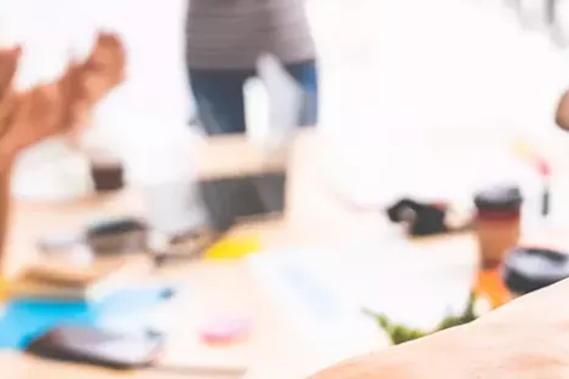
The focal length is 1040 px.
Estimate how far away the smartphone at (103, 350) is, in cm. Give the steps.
Opposite edges: (27, 343), (161, 352)
Actual size parallel to the image plane ~ 17.1 cm
Size in pixels = sqrt((161 - 27)**2 + (352 - 343)**2) = 134 px
Depth = focal length * actual size / size in pixels = 1040 * 17.1 / 134 = 132.7 cm
